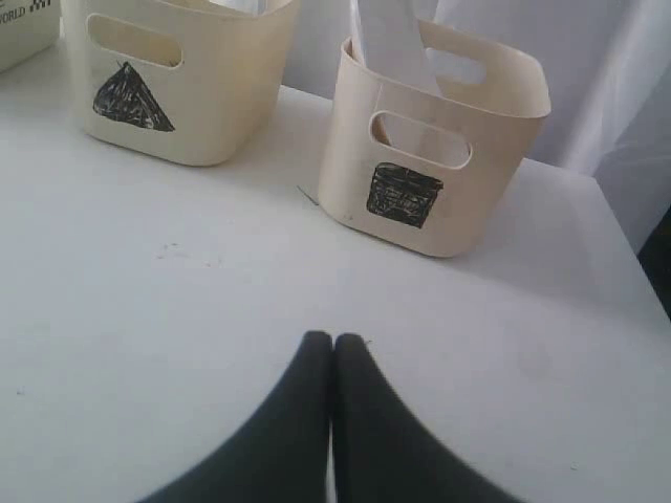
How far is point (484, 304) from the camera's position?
42.6 cm

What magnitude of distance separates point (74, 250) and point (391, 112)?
0.25 meters

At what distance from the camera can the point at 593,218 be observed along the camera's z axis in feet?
1.98

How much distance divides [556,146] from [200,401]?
0.70 m

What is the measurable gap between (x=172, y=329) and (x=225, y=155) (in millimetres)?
224

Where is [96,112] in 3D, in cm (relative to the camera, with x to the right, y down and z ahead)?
(-21.8, -10.8, 47.8)

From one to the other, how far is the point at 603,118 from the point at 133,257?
67.6cm

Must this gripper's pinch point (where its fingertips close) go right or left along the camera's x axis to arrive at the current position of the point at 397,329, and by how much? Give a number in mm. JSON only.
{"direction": "right", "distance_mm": 47}

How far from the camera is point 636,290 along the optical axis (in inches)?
19.52

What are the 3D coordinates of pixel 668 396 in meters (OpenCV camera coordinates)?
(0.246, 0.123, 0.384)

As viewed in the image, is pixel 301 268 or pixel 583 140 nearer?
pixel 301 268

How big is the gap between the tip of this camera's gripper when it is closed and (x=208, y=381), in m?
0.21

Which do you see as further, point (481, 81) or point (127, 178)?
point (481, 81)

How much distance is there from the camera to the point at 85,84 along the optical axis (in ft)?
1.52

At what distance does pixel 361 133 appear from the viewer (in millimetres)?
415

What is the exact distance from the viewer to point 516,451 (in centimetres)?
31.6

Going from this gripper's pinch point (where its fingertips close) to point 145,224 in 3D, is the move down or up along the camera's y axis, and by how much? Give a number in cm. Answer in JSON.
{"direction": "up", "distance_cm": 3.6}

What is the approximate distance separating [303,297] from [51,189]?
0.748ft

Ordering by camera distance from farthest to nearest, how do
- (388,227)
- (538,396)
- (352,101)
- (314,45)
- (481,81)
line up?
1. (314,45)
2. (481,81)
3. (388,227)
4. (352,101)
5. (538,396)

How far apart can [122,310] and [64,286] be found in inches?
1.72

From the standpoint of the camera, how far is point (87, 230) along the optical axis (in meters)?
0.40

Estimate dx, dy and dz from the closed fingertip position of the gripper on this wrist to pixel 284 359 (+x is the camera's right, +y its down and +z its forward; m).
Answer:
(-0.031, 0.052, 0.213)

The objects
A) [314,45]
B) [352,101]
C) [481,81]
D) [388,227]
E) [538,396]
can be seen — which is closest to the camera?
[538,396]

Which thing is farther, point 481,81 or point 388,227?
point 481,81

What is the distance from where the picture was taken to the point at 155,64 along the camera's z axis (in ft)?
1.44

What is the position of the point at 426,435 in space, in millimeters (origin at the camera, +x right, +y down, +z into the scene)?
(14, 30, 76)

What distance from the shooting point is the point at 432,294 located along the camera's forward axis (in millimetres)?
422
